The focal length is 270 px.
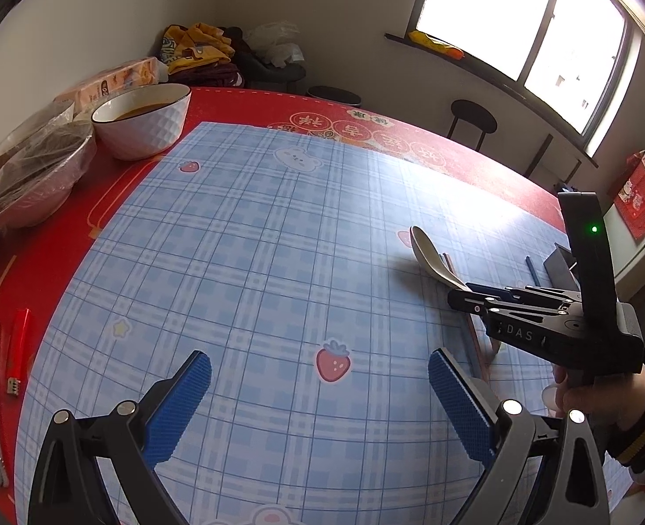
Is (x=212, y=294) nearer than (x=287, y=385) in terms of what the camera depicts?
No

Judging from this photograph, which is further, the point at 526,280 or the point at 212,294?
the point at 526,280

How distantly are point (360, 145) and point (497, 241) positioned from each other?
249 mm

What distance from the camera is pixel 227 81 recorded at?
2.015 ft

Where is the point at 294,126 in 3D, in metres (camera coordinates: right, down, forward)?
(-0.044, -0.218, 0.394)

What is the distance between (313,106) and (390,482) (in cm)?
57.5

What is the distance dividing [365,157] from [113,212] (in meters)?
0.34

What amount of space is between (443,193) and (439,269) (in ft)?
0.58

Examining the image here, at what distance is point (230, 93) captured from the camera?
1.535ft

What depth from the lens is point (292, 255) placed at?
0.23m

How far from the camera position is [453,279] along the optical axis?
23.1 cm

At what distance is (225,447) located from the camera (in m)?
0.13

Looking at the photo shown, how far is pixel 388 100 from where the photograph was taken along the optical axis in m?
1.07

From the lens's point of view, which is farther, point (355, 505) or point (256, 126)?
point (256, 126)

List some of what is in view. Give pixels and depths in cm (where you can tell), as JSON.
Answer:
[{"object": "spoon", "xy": [432, 256], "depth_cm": 24.2}, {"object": "stool", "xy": [471, 120], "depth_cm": 99.9}, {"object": "red lighter", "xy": [17, 346]}, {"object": "covered bowl", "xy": [35, 179]}]

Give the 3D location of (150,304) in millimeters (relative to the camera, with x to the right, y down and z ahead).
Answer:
(-131, 31, 175)

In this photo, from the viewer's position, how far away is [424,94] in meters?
1.01

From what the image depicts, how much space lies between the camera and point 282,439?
5.49 inches
